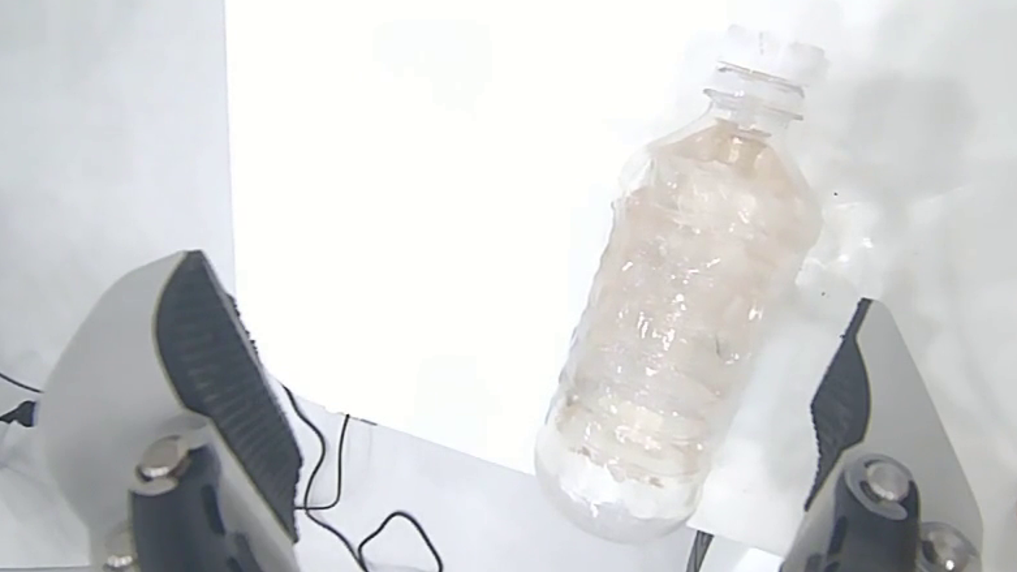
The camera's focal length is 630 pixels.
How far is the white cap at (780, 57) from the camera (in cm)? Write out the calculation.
True size ≈ 3.6 cm
Edge pixels: (723, 40), (824, 70)
Size in pixels = sqrt((824 - 723)^2 + (70 - 40)^2) = 105 px
Depth = focal length * true size / size in pixels = 630 * 3.6 / 105 = 21.6 cm
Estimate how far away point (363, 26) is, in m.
0.259
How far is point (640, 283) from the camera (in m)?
0.257
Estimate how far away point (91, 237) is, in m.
1.222
